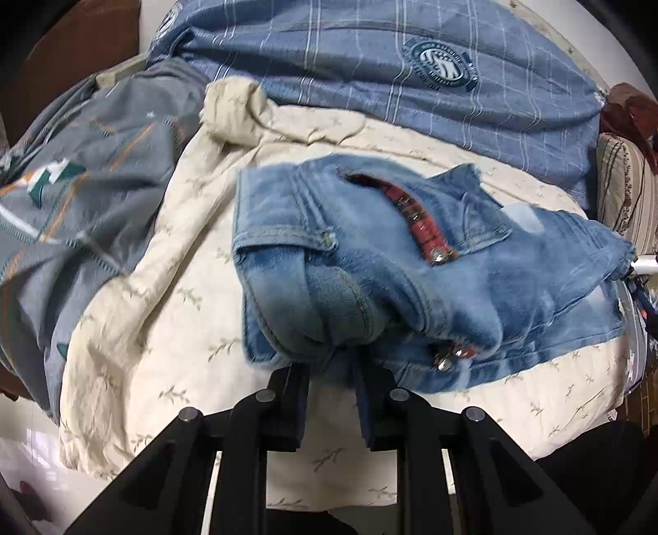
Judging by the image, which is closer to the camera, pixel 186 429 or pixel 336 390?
pixel 186 429

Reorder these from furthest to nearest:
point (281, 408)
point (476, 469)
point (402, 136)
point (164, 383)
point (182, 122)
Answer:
point (402, 136), point (182, 122), point (164, 383), point (281, 408), point (476, 469)

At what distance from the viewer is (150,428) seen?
0.388 ft

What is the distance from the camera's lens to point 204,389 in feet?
0.47

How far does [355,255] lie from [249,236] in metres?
0.04

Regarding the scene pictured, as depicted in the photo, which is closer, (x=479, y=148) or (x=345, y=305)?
(x=345, y=305)

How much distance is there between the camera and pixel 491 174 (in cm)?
34.8

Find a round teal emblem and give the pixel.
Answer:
[441,65]

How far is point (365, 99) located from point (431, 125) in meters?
0.13

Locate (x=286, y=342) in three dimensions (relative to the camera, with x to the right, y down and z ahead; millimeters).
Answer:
(-15, 21, 88)

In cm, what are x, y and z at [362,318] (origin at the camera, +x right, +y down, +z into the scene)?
(1.2, 1.2, 8.7)

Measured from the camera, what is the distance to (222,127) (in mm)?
240

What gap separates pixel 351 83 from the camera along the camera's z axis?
33.0 cm

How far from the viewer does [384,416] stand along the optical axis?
2.76 inches

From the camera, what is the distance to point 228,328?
16.8 centimetres

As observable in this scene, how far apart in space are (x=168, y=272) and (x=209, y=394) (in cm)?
9.9

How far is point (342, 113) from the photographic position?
1.183ft

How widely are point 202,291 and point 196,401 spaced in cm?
8.3

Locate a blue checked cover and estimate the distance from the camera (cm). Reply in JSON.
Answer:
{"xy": [370, 74], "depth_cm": 31.1}
